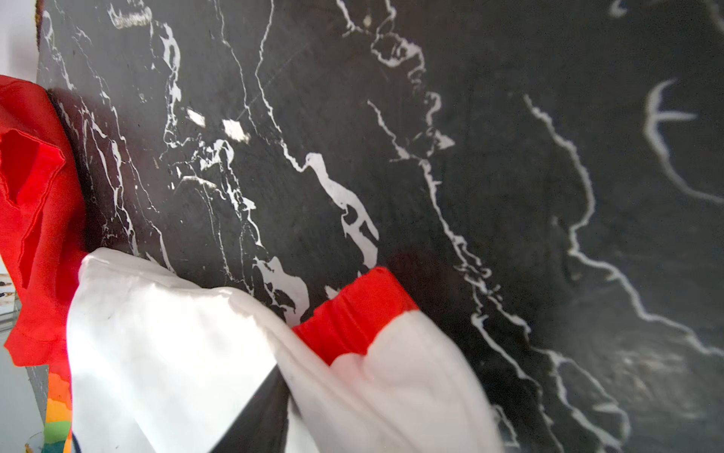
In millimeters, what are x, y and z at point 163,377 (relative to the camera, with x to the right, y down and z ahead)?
(-109, 80, 147)

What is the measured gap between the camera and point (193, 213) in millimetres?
157

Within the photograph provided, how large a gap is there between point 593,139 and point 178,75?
0.19 m

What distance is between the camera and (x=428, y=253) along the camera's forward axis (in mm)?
88

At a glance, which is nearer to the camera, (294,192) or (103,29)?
(294,192)

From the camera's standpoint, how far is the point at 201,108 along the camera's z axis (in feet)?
0.46

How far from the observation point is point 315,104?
10.3cm

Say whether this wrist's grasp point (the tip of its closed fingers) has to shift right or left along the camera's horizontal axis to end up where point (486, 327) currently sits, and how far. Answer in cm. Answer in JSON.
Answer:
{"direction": "right", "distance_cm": 4.3}

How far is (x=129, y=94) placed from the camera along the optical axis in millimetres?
180

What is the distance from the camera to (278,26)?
0.11 metres

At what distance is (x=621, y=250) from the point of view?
0.207ft

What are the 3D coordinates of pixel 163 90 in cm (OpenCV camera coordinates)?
(-11.7, -8.1, 15.7)

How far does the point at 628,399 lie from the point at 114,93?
1.028 ft

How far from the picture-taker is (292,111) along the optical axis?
10.9 cm

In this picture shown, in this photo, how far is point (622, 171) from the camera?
61mm

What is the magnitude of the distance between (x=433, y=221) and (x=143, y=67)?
20.7 cm

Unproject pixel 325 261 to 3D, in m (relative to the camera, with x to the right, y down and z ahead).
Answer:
(-0.011, 0.013, 0.110)

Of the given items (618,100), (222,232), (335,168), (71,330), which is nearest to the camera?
(618,100)

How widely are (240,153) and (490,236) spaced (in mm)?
118

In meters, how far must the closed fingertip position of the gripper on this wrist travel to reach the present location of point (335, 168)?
0.07

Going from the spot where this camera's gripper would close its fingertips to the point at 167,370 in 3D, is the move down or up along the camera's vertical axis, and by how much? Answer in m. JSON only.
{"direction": "down", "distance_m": 0.025}

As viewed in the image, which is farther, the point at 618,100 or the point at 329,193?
the point at 329,193

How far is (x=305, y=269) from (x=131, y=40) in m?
0.19

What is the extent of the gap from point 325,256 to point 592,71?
0.319ft

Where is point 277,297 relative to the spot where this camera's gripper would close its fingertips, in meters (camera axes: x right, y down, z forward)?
(-0.038, -0.018, 0.033)

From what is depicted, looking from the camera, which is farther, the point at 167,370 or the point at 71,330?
the point at 71,330

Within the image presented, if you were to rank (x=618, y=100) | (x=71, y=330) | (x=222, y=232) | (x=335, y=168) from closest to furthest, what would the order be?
(x=618, y=100)
(x=335, y=168)
(x=222, y=232)
(x=71, y=330)
